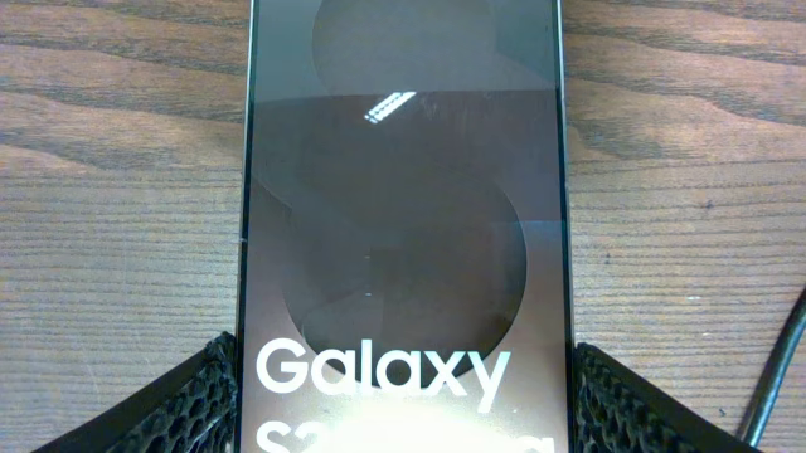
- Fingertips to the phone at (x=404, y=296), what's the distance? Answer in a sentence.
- From the fingertips, the distance to the phone comes to 19 mm.
